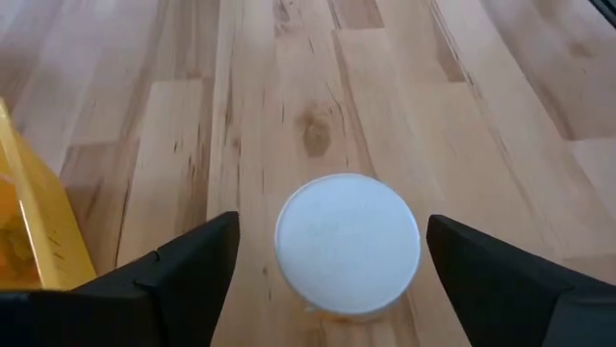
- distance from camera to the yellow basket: 10cm
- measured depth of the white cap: 9cm
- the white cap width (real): 4cm
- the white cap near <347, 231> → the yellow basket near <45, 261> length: 10cm
